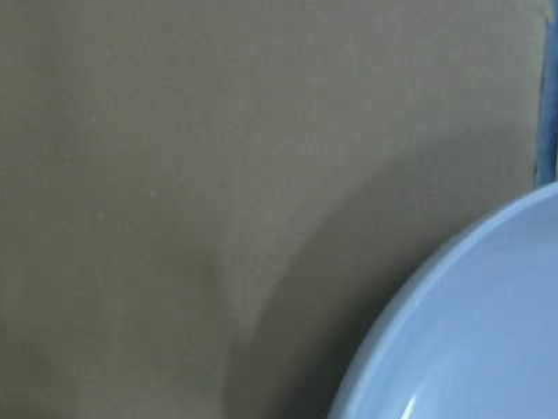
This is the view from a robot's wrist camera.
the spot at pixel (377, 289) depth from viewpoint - 192 mm
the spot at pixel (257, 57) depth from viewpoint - 168 mm
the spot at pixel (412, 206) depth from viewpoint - 194 mm
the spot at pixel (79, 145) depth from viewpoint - 153 mm
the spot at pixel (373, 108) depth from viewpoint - 184 mm
